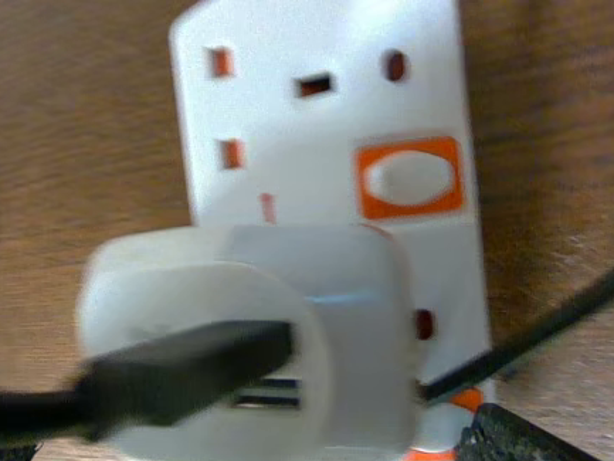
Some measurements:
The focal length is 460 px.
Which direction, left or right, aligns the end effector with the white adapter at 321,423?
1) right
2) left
1

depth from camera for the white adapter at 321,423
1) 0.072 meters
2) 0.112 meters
1

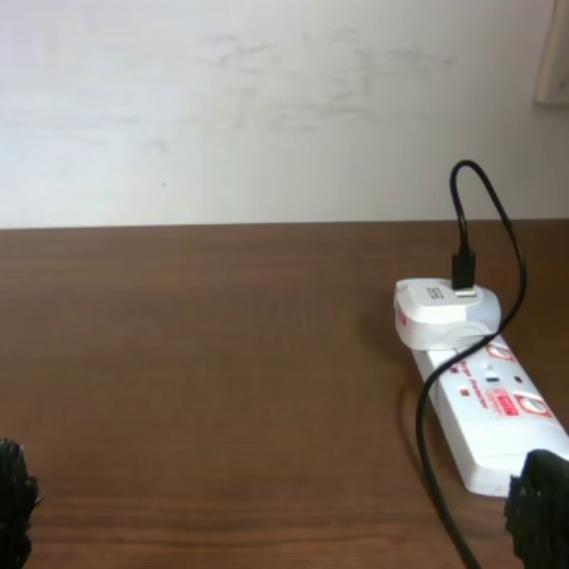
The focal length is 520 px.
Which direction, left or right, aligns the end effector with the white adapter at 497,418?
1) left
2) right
2

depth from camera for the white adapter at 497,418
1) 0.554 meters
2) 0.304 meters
2

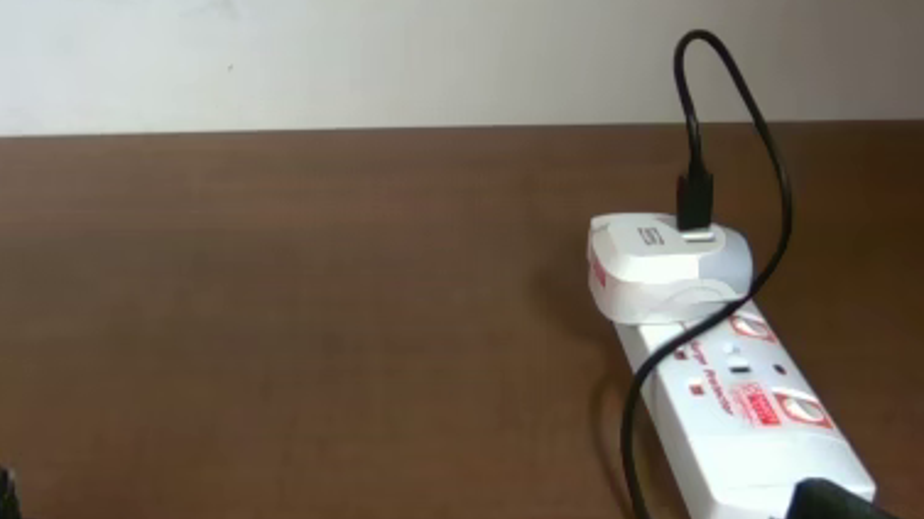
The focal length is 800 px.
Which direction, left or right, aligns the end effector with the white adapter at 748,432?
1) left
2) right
2

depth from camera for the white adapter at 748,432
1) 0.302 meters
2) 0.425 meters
1

